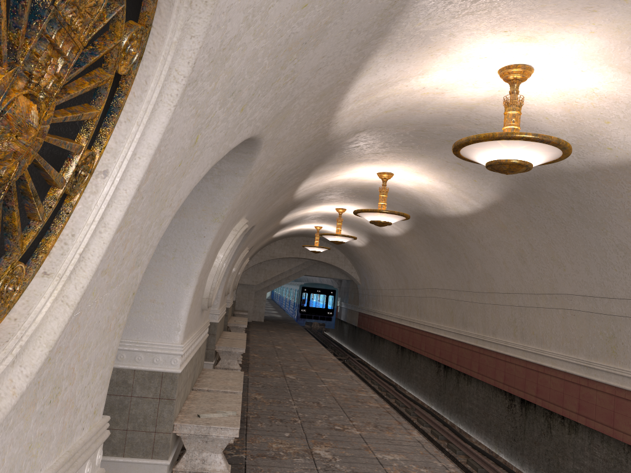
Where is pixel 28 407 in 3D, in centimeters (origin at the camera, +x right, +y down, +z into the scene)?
(-75, 45, 144)

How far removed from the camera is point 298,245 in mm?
23891

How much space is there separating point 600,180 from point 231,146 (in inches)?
200

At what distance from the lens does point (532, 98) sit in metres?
5.50

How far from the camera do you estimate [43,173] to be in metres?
1.05

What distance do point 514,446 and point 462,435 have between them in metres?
1.81

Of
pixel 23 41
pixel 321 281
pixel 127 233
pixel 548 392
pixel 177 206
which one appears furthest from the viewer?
pixel 321 281

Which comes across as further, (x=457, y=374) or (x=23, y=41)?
(x=457, y=374)

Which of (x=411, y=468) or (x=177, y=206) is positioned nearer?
(x=177, y=206)

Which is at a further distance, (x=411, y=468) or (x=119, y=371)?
(x=411, y=468)

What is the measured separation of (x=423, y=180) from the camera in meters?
9.66

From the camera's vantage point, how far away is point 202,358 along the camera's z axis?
25.7 ft

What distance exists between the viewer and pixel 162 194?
2.17 m

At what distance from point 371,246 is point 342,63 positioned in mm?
14983

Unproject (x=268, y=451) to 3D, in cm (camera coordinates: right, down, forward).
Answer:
(-52, 241, 614)

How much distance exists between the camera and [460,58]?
462 centimetres

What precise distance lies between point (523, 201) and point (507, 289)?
9.07ft

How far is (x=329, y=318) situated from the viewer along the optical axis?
30.0 meters

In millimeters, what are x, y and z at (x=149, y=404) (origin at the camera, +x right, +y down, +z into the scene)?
(-1509, 1526, 4966)

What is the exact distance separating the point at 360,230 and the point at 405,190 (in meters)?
6.66

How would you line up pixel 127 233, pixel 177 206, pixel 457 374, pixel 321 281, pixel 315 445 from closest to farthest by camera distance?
pixel 127 233
pixel 177 206
pixel 315 445
pixel 457 374
pixel 321 281

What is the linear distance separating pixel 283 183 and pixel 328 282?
88.1ft

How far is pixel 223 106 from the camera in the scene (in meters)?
2.28
